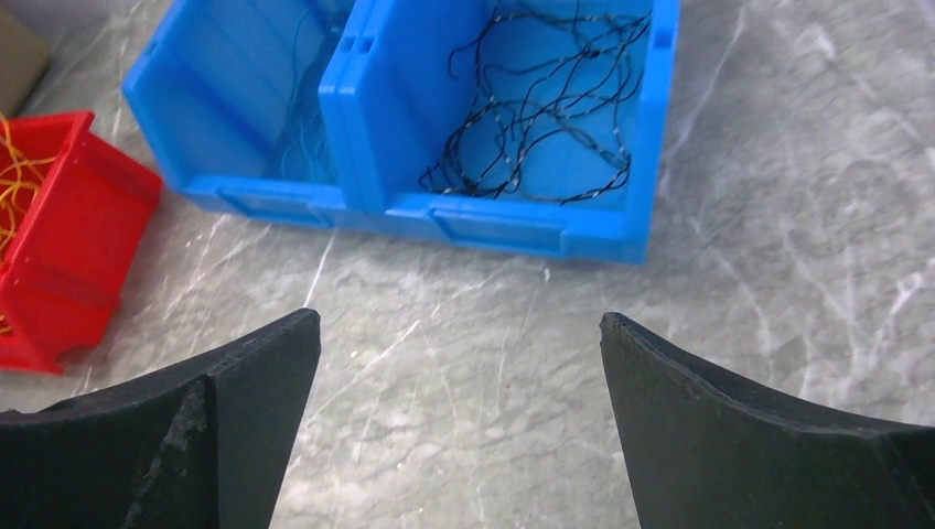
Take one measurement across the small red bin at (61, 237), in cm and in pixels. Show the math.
Actual size ≈ 16.8 cm
Edges: (81, 111), (81, 347)
Size in the image = 347 - 111 = 236 px
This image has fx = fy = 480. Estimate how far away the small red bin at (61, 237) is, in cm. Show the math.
Depth = focal length * actual size / size in the image = 480 * 16.8 / 236 = 34.2 cm
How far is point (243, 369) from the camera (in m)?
0.101
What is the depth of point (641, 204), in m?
0.216
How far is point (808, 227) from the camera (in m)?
0.263
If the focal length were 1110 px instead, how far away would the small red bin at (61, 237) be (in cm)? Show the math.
Depth = focal length * actual size / size in the image = 1110 * 16.8 / 236 = 79.0 cm
